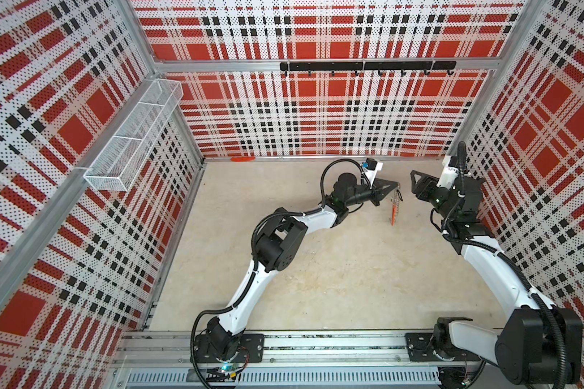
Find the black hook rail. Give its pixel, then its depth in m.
(379, 66), 0.908 m
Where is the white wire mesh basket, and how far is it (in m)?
(117, 165), 0.703 m
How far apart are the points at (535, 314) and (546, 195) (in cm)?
51.2
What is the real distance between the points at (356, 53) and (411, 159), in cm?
58.7
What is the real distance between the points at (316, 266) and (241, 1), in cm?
86.6
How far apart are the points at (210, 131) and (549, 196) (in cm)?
123.8
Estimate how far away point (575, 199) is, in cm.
67.7
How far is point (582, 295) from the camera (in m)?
0.662
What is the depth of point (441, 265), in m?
0.905
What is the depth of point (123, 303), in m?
0.783
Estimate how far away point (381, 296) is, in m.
0.847
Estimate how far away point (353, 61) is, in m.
0.921
